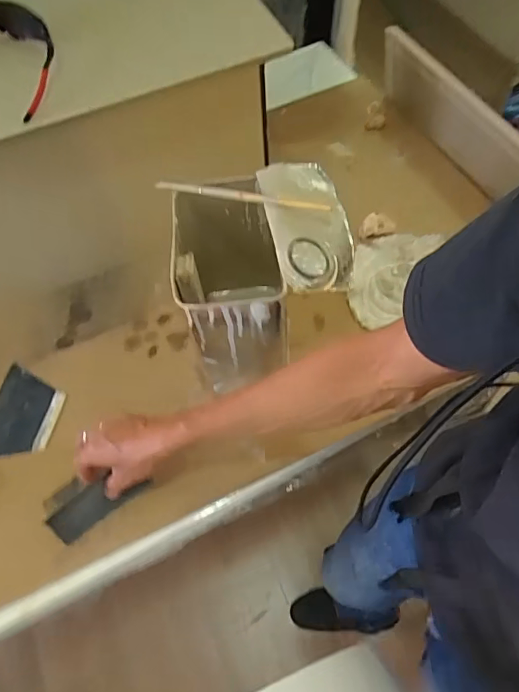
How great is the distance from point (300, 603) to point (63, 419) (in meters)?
0.870

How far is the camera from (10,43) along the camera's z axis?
23.02 inches

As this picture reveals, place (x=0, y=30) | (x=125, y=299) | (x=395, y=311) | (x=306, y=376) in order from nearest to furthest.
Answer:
(x=306, y=376)
(x=0, y=30)
(x=395, y=311)
(x=125, y=299)

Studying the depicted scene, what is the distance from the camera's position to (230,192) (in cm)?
51.3

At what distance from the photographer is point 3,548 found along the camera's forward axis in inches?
26.49

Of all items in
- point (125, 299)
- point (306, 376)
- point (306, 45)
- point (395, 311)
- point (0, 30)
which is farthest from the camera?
point (306, 45)

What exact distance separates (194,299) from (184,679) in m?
1.048

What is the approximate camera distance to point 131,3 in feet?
2.308

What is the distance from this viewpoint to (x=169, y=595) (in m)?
1.230

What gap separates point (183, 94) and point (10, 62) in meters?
0.235

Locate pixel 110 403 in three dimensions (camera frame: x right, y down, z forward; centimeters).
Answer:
(-21.1, 8.2, 70.0)

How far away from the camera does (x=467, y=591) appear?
1.436 feet

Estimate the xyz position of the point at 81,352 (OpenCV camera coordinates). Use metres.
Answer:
(-0.249, 0.010, 0.696)

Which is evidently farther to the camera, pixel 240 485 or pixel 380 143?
pixel 380 143

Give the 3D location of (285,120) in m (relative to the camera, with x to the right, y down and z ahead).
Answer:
(0.049, -0.421, 0.924)

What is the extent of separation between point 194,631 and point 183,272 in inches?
41.71

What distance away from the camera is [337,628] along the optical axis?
1.205m

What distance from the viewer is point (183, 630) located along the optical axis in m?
1.209

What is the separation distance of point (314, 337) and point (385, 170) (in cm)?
35.9

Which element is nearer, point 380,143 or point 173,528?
point 173,528

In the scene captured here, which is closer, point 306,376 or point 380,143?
point 306,376

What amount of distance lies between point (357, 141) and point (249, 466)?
0.593 meters

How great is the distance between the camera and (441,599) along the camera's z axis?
0.477m
